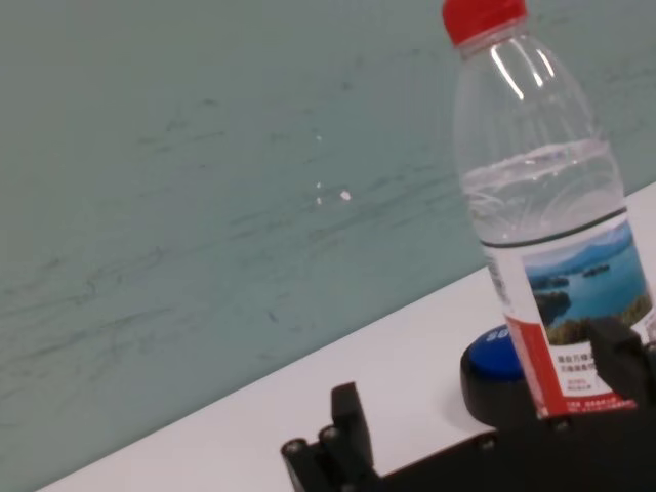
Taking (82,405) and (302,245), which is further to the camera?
(302,245)

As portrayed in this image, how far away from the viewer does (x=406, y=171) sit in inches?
23.31

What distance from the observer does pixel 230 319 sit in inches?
21.34

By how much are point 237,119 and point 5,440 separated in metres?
0.316

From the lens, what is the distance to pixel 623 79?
2.224ft

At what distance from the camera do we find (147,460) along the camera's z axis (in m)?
0.477

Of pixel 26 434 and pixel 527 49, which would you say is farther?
pixel 26 434

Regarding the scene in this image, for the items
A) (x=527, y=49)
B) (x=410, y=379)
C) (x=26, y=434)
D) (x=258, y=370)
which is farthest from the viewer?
(x=258, y=370)

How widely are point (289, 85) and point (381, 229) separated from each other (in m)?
0.157

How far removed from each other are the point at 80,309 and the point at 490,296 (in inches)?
13.64

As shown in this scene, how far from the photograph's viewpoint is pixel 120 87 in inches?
19.34

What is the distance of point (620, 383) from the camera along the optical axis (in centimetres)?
18.7

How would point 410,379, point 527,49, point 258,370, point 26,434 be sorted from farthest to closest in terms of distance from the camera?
1. point 258,370
2. point 26,434
3. point 410,379
4. point 527,49

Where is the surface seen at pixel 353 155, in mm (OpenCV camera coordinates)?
(16, -95, 570)

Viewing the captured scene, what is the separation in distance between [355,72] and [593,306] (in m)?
0.377

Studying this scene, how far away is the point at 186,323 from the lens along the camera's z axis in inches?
20.79

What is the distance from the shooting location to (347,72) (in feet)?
1.839

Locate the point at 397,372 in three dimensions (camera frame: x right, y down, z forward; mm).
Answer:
(47, 88, 471)

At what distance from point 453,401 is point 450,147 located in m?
0.290

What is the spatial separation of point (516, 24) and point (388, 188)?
0.346 metres

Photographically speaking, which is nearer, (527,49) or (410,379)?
(527,49)

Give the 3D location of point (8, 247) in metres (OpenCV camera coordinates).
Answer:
(-0.248, -0.007, 0.473)

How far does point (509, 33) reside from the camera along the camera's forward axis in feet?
0.800
